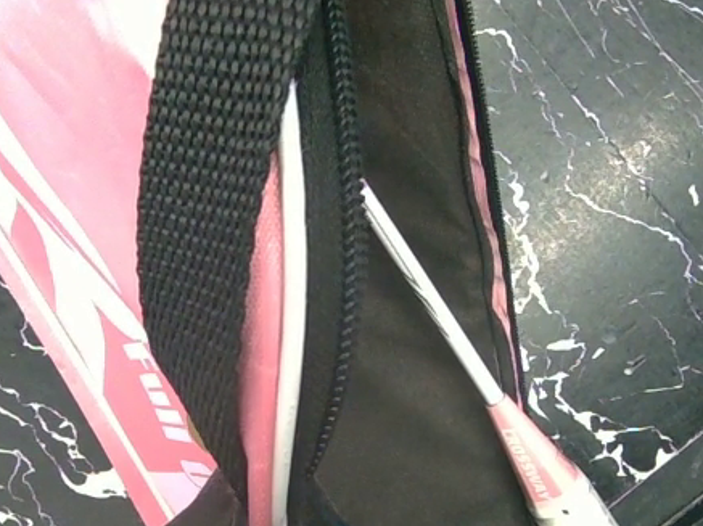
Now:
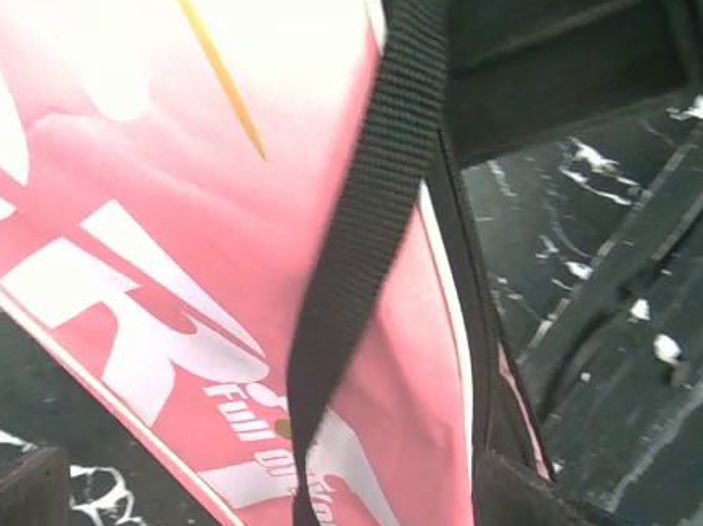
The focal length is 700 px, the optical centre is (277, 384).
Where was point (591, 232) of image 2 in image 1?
out of view
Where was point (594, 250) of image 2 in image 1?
out of view
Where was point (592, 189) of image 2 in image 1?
out of view
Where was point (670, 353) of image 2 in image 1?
out of view
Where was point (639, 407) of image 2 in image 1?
out of view
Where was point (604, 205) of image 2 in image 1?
out of view
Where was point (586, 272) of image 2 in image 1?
out of view
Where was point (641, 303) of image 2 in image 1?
out of view
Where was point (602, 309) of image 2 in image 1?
out of view
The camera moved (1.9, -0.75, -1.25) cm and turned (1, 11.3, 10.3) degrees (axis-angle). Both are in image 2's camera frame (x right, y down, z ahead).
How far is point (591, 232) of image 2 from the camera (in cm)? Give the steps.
Match in image 1: out of view, so can't triangulate
Depth by eye ≈ 36.2 cm
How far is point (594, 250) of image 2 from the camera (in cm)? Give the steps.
Match in image 1: out of view, so can't triangulate
Depth by eye ≈ 36.5 cm
